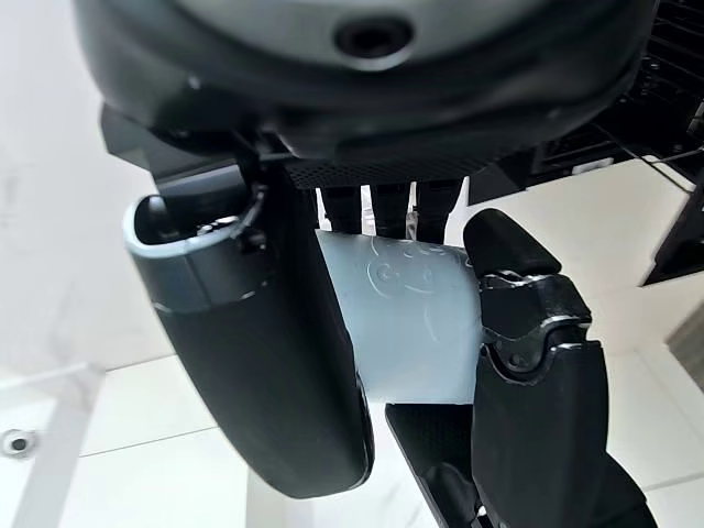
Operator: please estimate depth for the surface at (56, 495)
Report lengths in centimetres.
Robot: roughly 84.5 centimetres
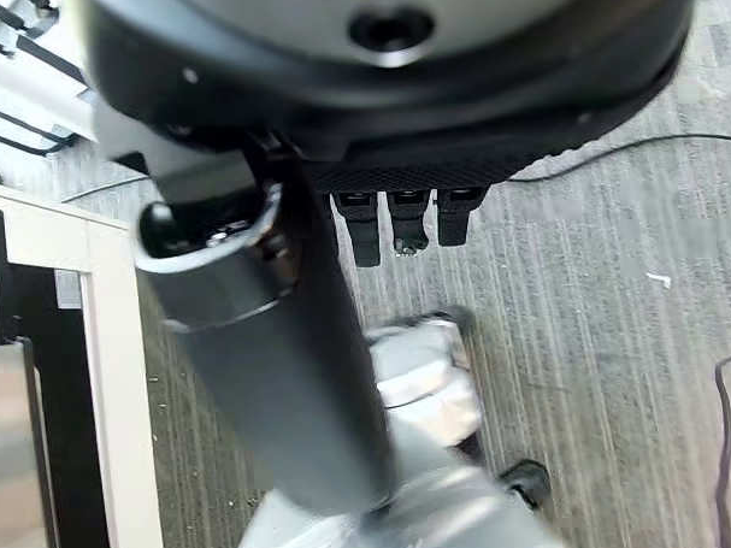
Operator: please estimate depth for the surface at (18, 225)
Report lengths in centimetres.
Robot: roughly 56.4 centimetres
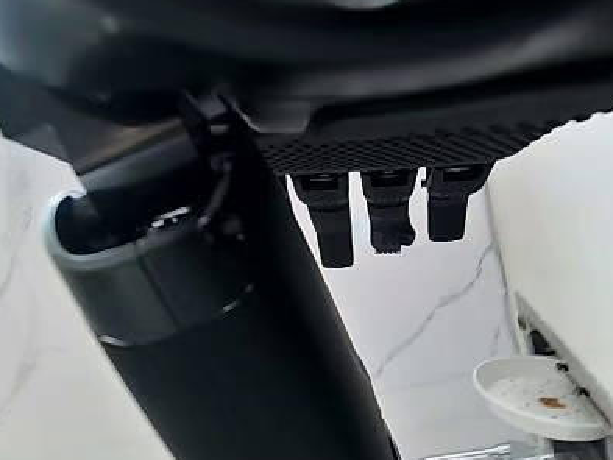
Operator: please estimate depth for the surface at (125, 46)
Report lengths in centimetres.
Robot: roughly 5.3 centimetres
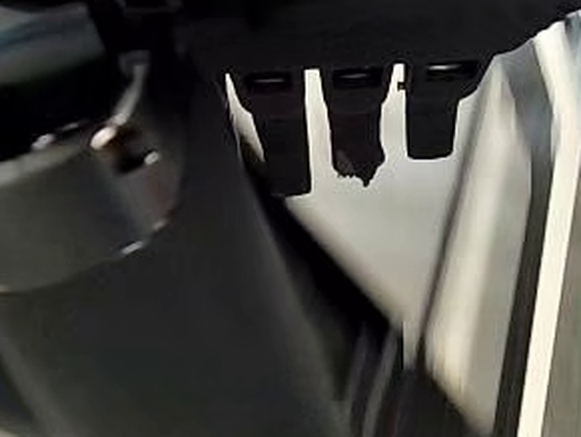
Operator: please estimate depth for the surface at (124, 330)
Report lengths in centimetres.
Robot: roughly 7.0 centimetres
